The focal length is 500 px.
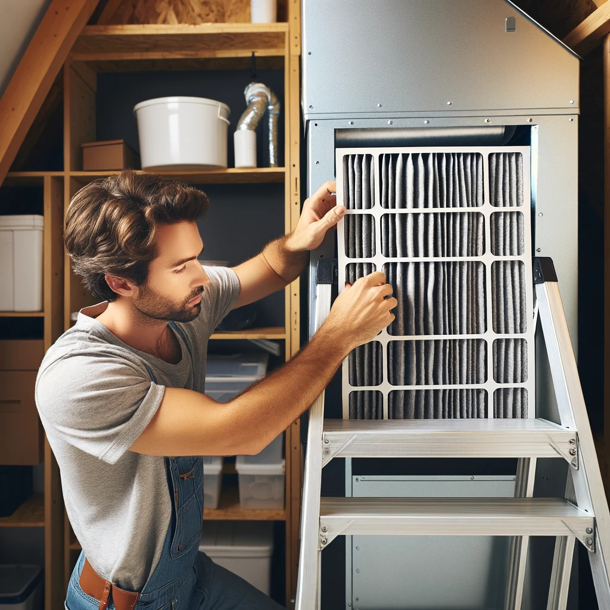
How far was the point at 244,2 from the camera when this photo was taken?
2.03m

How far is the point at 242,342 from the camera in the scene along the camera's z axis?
84.9 inches

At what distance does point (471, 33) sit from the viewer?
44.1 inches

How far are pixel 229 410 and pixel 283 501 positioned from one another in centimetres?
103

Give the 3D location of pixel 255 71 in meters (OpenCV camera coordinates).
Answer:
(-0.20, -0.97, 2.06)

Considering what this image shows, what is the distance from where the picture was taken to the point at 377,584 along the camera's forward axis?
1306 mm

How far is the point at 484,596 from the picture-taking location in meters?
1.28

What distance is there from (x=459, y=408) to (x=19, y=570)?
190cm

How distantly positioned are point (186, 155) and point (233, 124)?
46 cm

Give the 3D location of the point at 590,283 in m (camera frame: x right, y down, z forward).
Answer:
(0.99, -0.08, 1.72)

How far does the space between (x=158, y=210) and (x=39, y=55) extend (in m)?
1.00

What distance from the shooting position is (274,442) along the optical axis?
1842 mm

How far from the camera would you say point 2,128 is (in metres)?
1.65

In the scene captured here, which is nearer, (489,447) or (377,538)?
(489,447)

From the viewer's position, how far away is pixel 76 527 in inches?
45.1

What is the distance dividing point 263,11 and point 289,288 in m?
1.02

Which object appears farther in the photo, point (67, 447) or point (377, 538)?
point (377, 538)

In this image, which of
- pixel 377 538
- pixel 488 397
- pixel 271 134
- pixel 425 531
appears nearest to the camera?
pixel 425 531

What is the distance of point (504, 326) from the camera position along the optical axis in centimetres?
112

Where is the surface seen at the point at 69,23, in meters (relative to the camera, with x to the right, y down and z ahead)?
(-0.80, -0.95, 1.68)

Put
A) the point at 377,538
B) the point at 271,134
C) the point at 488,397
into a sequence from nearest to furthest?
the point at 488,397 < the point at 377,538 < the point at 271,134

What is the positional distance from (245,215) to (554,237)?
135 cm

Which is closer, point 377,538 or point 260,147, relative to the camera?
point 377,538
